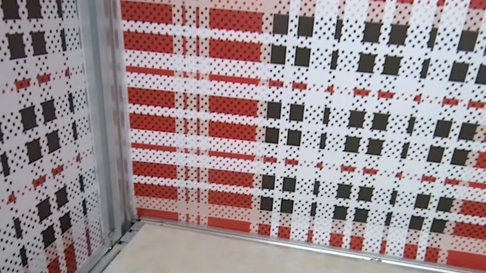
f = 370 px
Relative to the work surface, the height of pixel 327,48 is 248 millimetres.
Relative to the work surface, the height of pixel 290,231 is 0 millimetres.
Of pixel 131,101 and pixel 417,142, pixel 417,142 is lower.
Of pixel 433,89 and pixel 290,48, pixel 290,48 is higher.
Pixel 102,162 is 93 millimetres above the work surface.
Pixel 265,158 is 106 millimetres above the work surface.
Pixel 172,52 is 234 millimetres above the work surface.
